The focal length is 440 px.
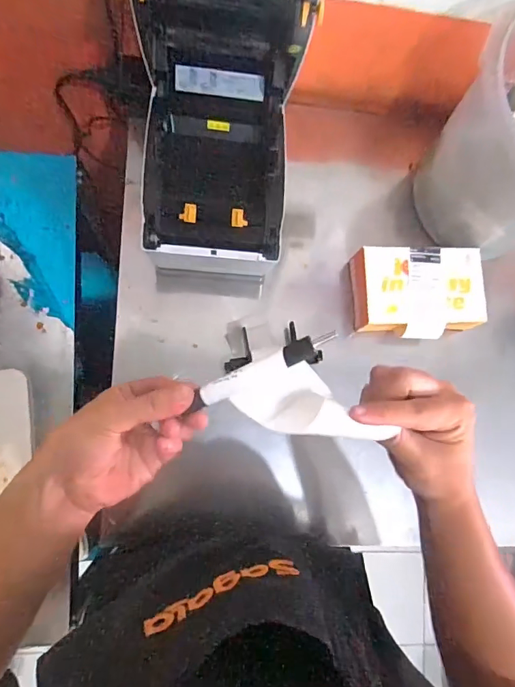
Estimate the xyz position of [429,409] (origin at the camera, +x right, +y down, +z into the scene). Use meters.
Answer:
(0.120, 0.047, 0.301)

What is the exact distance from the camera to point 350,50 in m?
0.651

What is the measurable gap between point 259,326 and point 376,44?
41.1 cm

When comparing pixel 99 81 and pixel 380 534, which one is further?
pixel 99 81

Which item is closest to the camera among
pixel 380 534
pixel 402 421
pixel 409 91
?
pixel 402 421

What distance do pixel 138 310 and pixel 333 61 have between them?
17.44 inches

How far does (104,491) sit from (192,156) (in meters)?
0.434

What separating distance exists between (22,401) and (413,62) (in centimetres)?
69.2

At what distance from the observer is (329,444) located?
64.8 centimetres

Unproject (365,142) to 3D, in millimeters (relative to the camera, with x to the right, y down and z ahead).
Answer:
(168, -306, 714)

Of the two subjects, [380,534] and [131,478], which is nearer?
[131,478]

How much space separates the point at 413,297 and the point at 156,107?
1.348 ft

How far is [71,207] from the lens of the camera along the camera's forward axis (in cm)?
64.0

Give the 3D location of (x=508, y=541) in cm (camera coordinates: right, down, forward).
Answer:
(40.3, 31.8, 66.8)

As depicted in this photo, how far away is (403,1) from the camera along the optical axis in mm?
561

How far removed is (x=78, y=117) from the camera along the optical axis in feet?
2.401

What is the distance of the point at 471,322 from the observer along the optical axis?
621mm

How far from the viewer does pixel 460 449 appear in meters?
0.321

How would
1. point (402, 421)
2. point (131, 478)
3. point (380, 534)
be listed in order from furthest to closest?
point (380, 534) > point (131, 478) > point (402, 421)

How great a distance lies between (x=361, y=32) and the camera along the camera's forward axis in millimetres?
636

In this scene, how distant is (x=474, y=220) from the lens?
2.004 feet

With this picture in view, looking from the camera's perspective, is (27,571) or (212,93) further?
(212,93)

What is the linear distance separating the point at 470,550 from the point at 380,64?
63.3 centimetres
